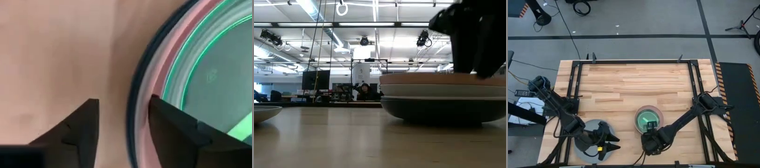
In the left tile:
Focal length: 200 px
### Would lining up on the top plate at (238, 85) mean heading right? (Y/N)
Y.

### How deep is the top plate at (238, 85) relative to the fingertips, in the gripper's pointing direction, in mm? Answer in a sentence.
The approach depth from the fingertips to the top plate at (238, 85) is about 30 mm.

